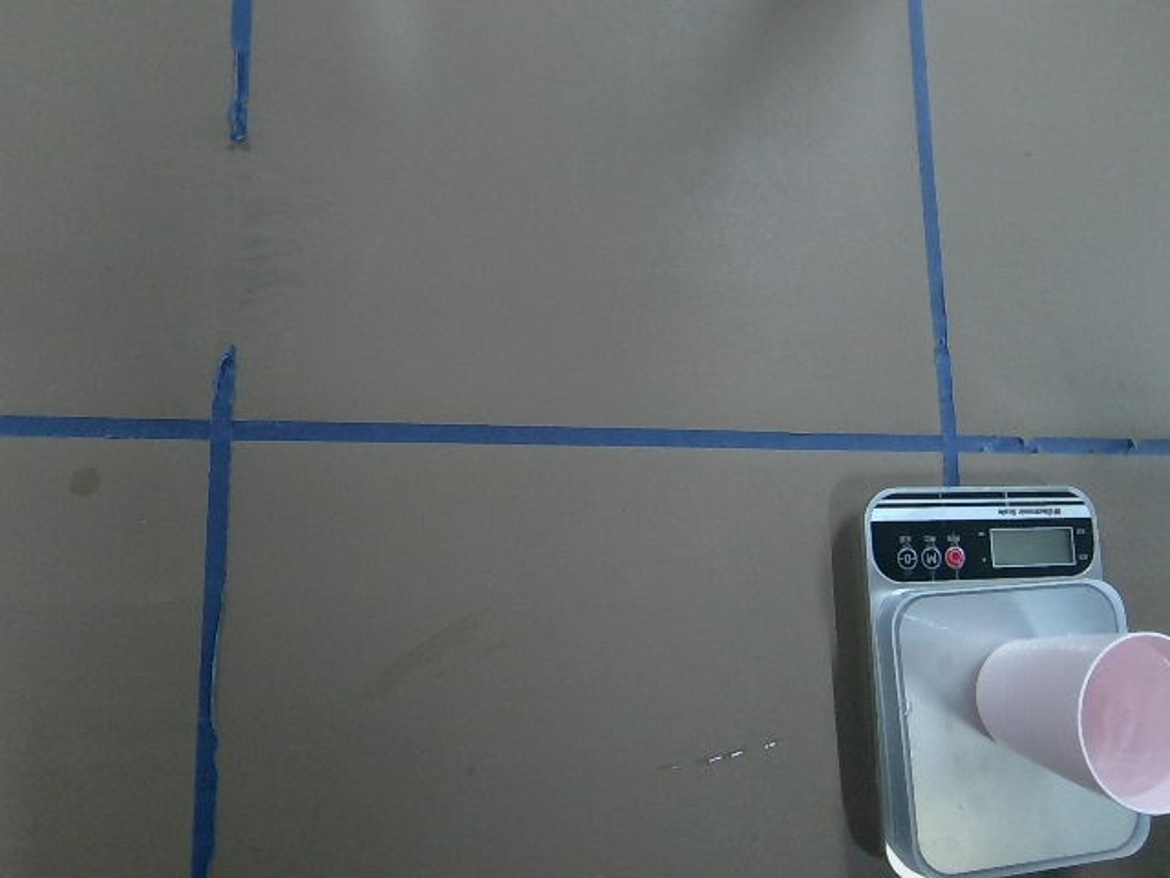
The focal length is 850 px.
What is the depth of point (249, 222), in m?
0.431
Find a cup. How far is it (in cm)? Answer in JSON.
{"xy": [1070, 730], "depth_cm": 36.6}
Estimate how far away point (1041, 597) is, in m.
0.462
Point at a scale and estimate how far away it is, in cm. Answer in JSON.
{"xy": [973, 567], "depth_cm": 47.0}
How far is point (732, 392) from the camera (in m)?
0.474
